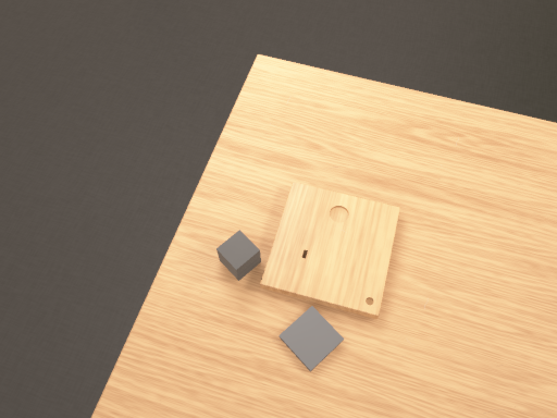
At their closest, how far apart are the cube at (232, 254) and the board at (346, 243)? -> approx. 8 mm
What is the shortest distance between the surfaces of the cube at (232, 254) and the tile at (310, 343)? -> approx. 71 mm
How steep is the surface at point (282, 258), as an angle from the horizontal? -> approx. 0 degrees
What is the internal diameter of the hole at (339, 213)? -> approx. 21 mm
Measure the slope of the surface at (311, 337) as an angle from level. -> approx. 0 degrees
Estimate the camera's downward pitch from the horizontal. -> approx. 62 degrees
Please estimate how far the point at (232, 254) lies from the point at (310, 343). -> approx. 116 mm
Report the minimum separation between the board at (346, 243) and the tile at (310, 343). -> approx. 6 mm
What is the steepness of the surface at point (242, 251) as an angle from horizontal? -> approx. 0 degrees
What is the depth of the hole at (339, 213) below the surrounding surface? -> approx. 4 mm
